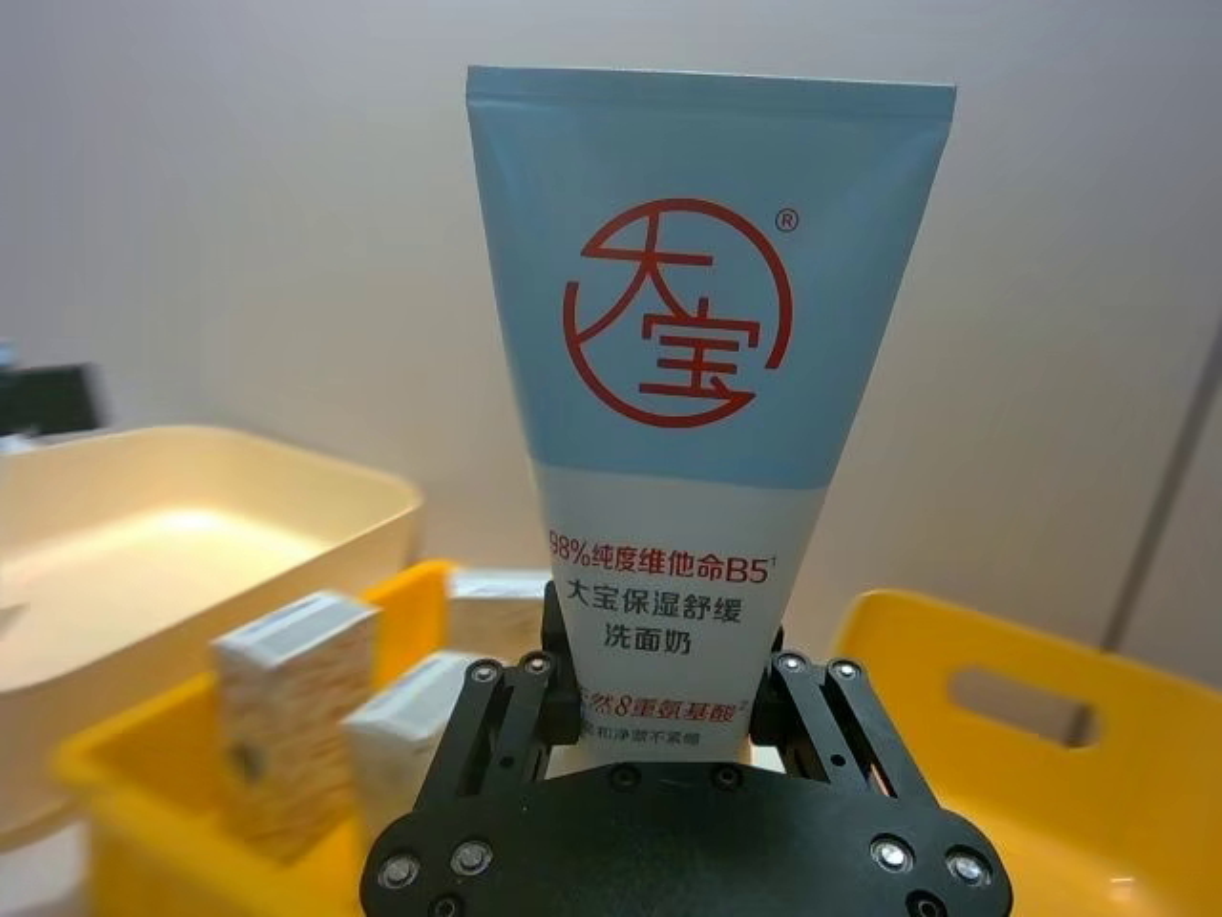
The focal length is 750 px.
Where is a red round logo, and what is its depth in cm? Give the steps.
Location: (701, 339)
Edge pixels: (564, 313), (791, 313)
Apparent span = 791 - 564 = 227 px
Physical span ~ 3.6 cm
Distance = focal length * physical span / apparent span = 750 * 3.6 / 227 = 11.9 cm
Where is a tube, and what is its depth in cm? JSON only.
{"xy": [701, 234], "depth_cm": 11.5}
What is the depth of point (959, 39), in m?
0.394
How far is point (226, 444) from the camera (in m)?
0.618
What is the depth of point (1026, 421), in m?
0.418
